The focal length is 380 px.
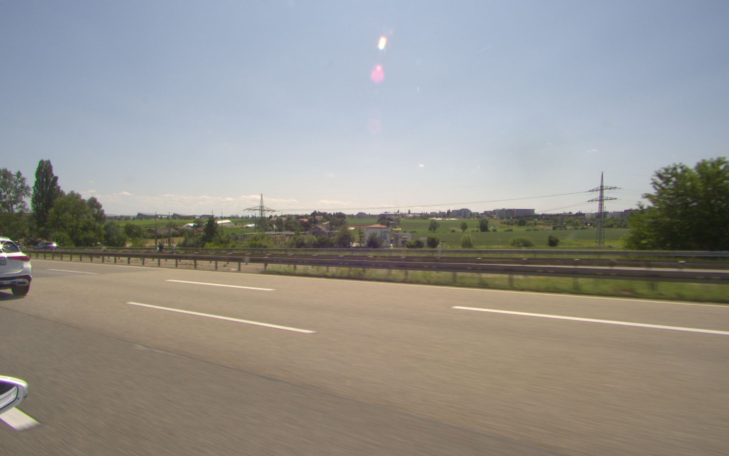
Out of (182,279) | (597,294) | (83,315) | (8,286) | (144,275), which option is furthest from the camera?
(144,275)

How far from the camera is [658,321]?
751cm

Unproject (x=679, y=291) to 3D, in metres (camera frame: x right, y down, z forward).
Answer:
(9.01, 1.75, 10.85)

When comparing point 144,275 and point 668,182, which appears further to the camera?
point 668,182

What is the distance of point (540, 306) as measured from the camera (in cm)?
923

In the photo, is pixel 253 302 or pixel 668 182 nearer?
pixel 253 302

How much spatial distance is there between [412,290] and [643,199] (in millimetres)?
24272

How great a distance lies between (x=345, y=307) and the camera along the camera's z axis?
28.8 feet

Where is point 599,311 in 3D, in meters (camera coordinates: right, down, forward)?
(5.41, 1.85, 8.72)

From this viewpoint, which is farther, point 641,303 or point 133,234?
point 133,234

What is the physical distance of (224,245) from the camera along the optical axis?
49.4 m

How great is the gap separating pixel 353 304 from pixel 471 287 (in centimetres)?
548

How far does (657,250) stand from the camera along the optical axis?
87.1 feet

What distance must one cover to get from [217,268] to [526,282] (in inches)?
648

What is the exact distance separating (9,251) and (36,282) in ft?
2.96

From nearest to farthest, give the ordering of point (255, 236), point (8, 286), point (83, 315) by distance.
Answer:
point (83, 315)
point (8, 286)
point (255, 236)

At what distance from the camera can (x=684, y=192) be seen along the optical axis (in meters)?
26.1

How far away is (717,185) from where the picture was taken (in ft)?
78.9

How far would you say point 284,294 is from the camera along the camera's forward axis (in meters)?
11.0

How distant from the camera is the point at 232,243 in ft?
164

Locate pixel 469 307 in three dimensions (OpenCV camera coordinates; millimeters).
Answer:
(2468, 1806, 8935)

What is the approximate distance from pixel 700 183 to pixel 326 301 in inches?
1134

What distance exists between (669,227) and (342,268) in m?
23.4
